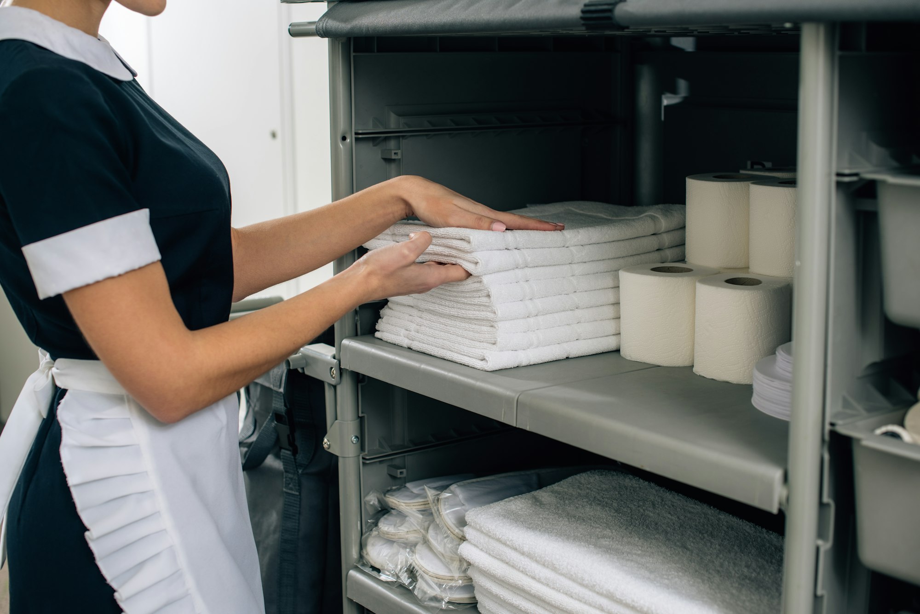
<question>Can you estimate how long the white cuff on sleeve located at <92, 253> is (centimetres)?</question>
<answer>Looks like 12.5 cm.</answer>
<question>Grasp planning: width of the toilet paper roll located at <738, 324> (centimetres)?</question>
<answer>Probably around 10.3 cm.</answer>
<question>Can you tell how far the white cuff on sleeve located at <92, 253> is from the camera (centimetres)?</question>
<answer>Somewhere near 138.0 cm.</answer>
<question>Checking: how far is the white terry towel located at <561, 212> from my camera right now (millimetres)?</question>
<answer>I'd estimate 1884 mm.</answer>
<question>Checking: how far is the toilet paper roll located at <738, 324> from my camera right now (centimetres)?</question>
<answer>155.6 cm, roughly.</answer>
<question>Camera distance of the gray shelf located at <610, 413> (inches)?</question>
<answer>Approximately 58.5 in.</answer>
